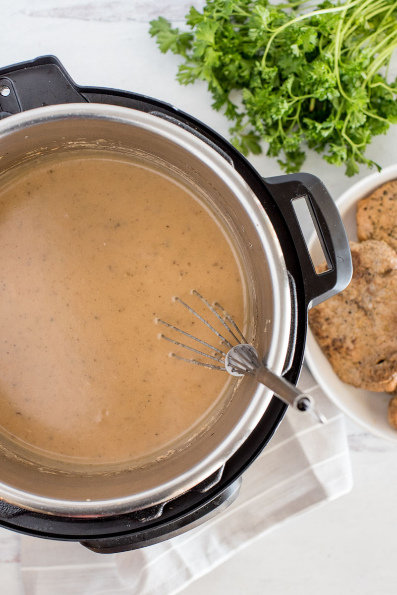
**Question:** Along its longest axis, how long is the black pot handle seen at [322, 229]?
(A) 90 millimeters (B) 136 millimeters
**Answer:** (A) 90 millimeters

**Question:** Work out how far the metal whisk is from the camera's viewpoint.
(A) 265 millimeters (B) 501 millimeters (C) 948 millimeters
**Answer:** (B) 501 millimeters

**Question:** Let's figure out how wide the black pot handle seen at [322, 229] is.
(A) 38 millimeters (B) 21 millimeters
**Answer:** (A) 38 millimeters

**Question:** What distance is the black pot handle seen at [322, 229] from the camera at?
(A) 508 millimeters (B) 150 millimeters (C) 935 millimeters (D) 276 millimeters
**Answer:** (A) 508 millimeters

